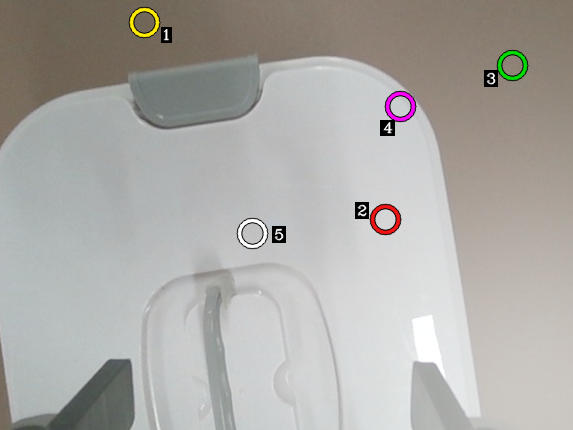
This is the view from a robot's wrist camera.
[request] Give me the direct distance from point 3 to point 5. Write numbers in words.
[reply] thirty centimetres
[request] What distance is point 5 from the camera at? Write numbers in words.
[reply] twenty-four centimetres
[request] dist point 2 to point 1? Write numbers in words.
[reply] twenty-eight centimetres
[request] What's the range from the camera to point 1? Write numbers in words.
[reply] thirty-nine centimetres
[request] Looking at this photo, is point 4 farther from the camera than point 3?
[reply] no
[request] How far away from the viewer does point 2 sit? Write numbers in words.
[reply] twenty-four centimetres
